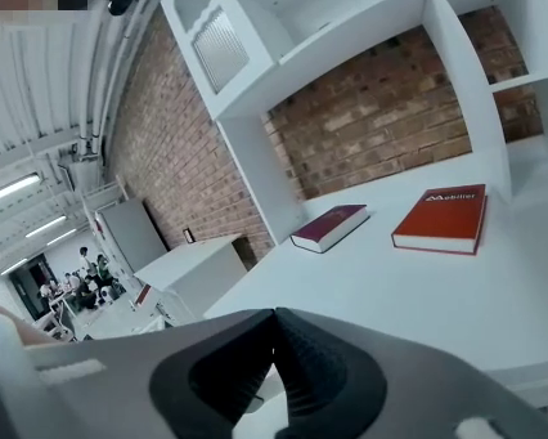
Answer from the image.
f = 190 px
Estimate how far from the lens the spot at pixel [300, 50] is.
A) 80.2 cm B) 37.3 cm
B
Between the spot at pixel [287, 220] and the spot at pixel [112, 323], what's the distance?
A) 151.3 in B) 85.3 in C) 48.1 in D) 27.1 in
A
